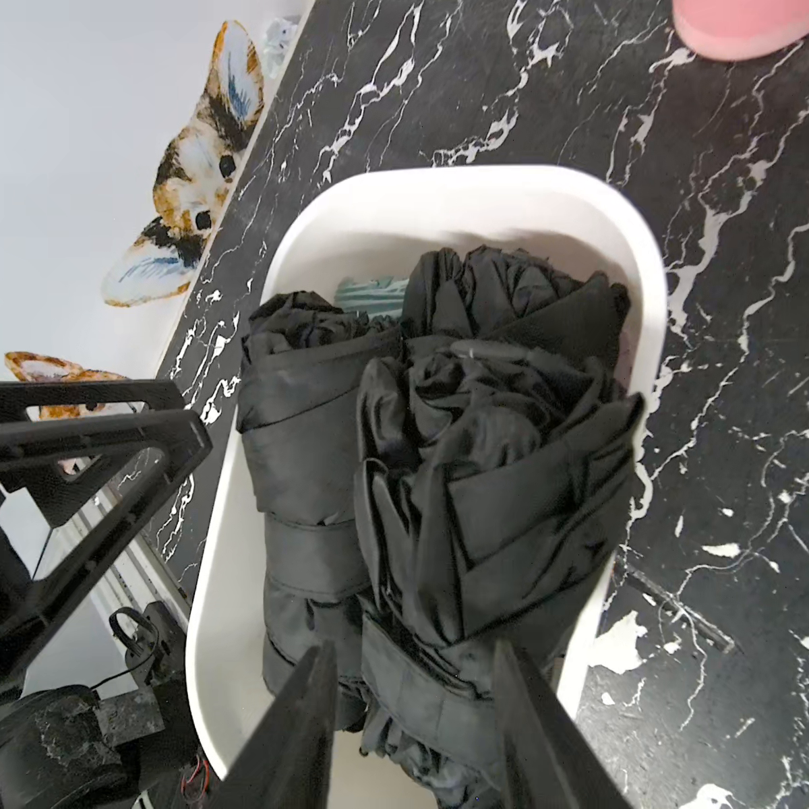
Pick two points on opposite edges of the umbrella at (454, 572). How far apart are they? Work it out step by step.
True span ≈ 6.5 cm
Endpoints: (365, 561), (591, 589)
Span in pixels = √((591 − 365)² + (589 − 561)²) = 228 px
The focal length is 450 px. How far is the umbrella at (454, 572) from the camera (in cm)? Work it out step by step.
Depth = focal length × true span ÷ span in pixels = 450 × 6.5 ÷ 228 = 12.8 cm
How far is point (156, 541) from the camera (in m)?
0.440
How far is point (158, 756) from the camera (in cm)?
32.5
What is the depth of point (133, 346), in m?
0.508
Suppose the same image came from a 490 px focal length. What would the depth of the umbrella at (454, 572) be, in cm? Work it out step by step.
Depth = focal length × true span ÷ span in pixels = 490 × 6.5 ÷ 228 = 14.0 cm
